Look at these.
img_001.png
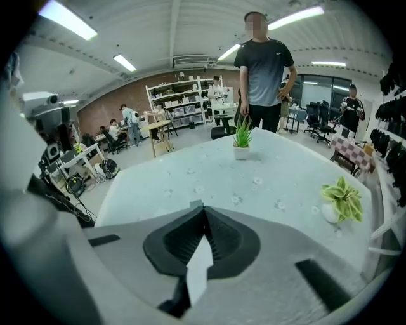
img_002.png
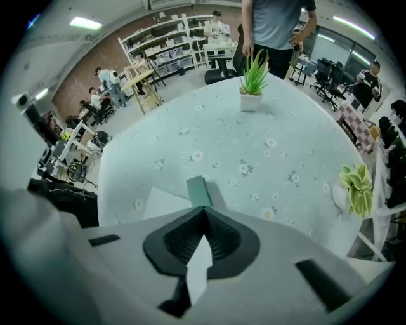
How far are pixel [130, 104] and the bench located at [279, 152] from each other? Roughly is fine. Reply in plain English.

I get 12 feet.

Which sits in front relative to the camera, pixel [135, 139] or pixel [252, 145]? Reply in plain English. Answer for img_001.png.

Pixel [252, 145] is closest.

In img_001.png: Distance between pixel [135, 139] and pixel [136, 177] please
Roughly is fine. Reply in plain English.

Around 12 feet.

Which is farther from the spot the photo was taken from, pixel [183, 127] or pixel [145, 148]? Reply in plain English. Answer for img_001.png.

Pixel [183, 127] is more distant.

